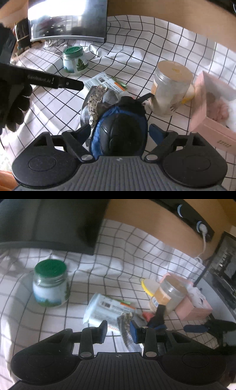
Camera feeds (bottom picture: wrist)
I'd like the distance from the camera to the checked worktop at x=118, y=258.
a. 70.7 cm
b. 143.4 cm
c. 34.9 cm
c

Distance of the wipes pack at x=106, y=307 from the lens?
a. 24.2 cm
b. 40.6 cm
a

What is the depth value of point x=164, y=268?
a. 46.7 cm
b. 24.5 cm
a

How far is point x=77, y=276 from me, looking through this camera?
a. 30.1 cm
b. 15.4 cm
a

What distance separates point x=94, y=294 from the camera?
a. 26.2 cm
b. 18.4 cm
a

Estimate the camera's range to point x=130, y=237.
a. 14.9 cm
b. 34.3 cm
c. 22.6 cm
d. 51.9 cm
b

